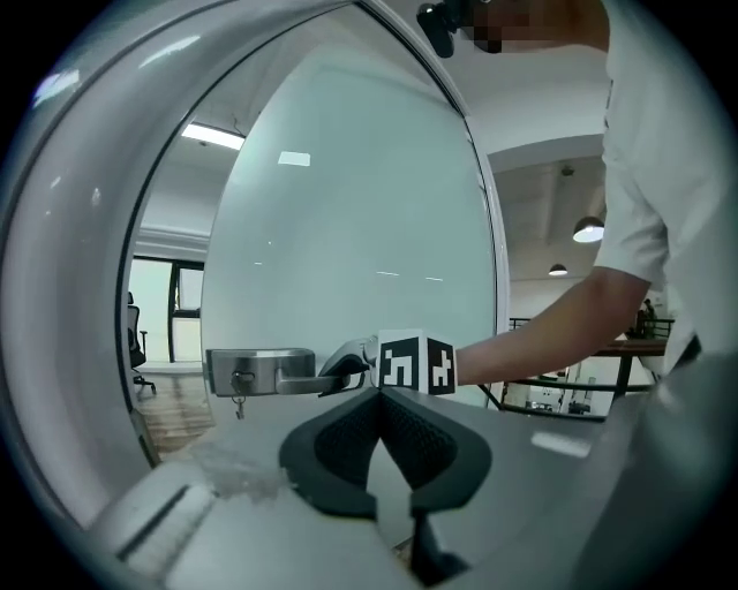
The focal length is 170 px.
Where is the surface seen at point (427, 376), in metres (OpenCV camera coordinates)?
(0.047, 0.068, 0.138)

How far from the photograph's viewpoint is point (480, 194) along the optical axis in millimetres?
672

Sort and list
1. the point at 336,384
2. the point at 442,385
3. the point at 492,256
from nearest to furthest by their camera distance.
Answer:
the point at 442,385 < the point at 336,384 < the point at 492,256

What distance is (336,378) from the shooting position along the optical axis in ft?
0.81

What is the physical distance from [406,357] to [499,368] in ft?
0.38

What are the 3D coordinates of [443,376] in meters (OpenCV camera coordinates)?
(0.069, 0.077, 0.152)

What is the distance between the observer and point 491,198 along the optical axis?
69.3cm

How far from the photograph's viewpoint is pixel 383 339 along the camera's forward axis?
0.19 meters

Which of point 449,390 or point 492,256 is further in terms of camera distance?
point 492,256

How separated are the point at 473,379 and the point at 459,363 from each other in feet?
0.09

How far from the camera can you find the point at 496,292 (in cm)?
65.8

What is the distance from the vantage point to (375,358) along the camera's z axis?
19.6 cm

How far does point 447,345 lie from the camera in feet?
0.57

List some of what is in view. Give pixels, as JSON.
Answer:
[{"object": "small key", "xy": [239, 405]}]

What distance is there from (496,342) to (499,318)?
63.1cm

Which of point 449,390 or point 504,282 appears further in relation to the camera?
point 504,282

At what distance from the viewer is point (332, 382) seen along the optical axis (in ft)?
0.78

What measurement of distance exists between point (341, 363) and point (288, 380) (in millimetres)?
78
